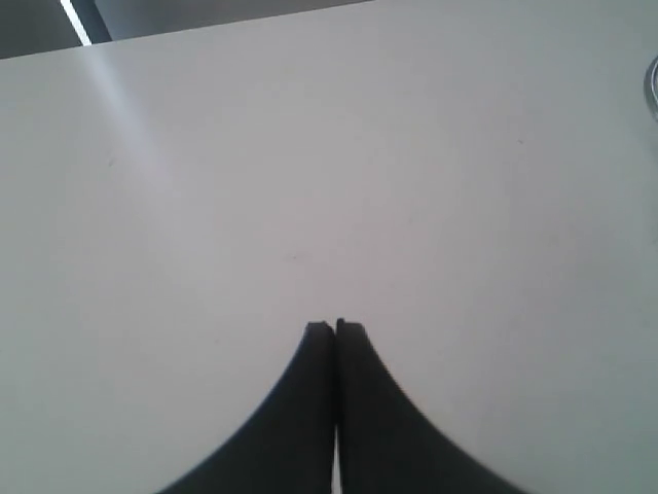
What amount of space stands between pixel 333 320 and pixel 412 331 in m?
0.05

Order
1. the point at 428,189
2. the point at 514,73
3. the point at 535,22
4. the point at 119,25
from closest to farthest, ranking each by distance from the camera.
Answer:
the point at 428,189 < the point at 514,73 < the point at 535,22 < the point at 119,25

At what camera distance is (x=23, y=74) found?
670 mm

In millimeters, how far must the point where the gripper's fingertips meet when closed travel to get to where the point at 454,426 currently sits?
155

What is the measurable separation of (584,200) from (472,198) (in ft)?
0.24

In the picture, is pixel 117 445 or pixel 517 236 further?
pixel 517 236

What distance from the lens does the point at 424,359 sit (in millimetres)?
274

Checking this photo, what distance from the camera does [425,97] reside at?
473 millimetres

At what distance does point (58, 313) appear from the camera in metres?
0.34

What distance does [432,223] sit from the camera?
13.77 inches

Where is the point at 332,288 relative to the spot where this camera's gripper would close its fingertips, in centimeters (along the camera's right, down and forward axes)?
(0.1, 0.9, 20.1)

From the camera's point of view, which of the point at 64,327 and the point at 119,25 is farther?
the point at 119,25

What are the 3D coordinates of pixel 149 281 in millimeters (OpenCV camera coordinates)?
(-123, 39, 351)

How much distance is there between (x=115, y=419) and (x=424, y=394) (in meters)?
0.17

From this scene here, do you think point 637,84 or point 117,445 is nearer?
point 117,445

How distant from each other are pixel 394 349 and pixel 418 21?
45.0cm

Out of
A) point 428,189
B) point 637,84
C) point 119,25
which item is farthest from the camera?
point 119,25

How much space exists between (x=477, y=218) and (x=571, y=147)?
4.16 inches

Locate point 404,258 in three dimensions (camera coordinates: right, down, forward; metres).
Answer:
(0.050, 0.023, 0.330)

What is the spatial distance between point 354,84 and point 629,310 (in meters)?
0.33

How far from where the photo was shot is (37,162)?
0.49 meters

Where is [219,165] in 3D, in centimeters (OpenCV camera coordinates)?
(-9.5, -5.2, 44.3)

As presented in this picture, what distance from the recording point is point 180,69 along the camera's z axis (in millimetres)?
605

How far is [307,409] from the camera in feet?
0.26

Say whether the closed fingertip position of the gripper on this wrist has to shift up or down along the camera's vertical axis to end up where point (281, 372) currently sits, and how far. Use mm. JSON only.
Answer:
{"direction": "down", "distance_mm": 50}

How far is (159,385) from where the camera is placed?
11.34 inches

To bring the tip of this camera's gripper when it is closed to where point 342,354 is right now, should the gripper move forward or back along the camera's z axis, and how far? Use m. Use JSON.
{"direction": "back", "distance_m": 0.021}
